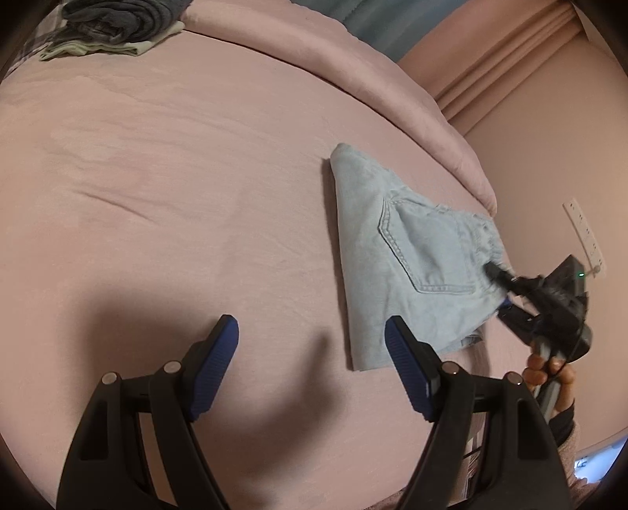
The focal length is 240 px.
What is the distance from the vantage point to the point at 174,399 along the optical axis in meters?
0.052

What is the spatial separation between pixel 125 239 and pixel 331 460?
0.595ft

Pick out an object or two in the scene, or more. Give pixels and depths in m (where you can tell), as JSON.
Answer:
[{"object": "rolled pink duvet", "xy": [353, 86], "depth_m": 0.421}, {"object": "pink wall", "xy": [549, 157]}, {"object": "light blue denim pants", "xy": [409, 258], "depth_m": 0.171}, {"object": "pink bed", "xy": [176, 196], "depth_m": 0.138}]

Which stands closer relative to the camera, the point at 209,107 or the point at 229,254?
the point at 229,254

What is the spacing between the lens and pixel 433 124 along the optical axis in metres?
0.529

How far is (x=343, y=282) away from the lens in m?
0.186

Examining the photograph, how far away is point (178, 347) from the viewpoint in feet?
0.336

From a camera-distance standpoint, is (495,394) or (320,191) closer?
(495,394)

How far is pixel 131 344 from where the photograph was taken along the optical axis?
0.289 feet

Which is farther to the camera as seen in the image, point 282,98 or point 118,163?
point 282,98

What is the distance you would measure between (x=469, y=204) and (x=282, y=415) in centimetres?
73.1

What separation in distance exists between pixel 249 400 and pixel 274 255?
94 millimetres

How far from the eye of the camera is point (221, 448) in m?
0.087

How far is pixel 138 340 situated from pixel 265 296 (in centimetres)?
7.9

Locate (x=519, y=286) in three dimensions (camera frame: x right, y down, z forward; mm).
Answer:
(194, 27, 167)

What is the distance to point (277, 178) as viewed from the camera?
19.7 centimetres

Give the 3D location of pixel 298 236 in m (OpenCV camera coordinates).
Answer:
(-0.012, -0.016, 0.181)

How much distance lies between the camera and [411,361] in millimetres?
80
